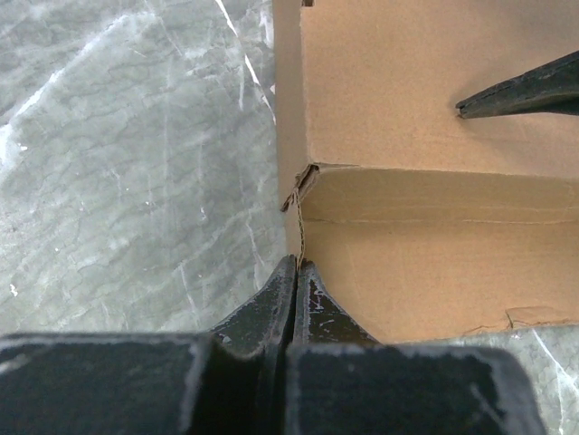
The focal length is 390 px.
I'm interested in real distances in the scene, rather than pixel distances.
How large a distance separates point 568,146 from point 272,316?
14.4 centimetres

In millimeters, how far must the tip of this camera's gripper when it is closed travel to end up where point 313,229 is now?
31

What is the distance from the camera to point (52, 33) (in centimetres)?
18.3

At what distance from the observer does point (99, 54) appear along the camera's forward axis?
0.607 ft

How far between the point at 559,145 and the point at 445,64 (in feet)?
0.191

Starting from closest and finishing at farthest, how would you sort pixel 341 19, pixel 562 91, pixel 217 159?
pixel 562 91 → pixel 341 19 → pixel 217 159

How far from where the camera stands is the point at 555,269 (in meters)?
0.196

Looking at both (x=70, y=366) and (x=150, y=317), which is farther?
(x=150, y=317)

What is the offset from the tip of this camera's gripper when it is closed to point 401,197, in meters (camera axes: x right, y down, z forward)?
(0.041, -0.027, 0.008)

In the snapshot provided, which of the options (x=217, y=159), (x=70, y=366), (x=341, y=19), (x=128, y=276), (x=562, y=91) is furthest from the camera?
(x=217, y=159)

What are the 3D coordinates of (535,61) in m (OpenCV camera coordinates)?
(0.105, -0.067, 0.159)

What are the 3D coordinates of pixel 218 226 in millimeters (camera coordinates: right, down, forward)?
(-31, 4, 176)

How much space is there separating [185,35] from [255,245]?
11.0cm

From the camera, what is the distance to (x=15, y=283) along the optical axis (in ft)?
0.510

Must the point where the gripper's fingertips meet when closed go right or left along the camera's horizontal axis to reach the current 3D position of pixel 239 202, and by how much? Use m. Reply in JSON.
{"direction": "left", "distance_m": 0.027}

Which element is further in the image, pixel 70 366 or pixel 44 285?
pixel 44 285

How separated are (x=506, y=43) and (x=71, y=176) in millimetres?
191

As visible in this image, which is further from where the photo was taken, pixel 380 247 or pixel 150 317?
pixel 380 247

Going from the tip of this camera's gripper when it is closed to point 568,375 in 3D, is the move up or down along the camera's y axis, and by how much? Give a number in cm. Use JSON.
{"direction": "down", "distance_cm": 6.4}

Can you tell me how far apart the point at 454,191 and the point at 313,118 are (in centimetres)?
6.8

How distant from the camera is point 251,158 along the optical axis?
18.7 centimetres

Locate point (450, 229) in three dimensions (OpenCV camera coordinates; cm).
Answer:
(8.1, 0.6, 19.0)

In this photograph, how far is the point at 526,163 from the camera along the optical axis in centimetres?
14.6

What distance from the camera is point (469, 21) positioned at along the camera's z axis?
0.514 feet

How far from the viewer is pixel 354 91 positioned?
0.137 meters

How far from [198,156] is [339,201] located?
0.070m

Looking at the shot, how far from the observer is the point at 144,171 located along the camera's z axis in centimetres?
17.5
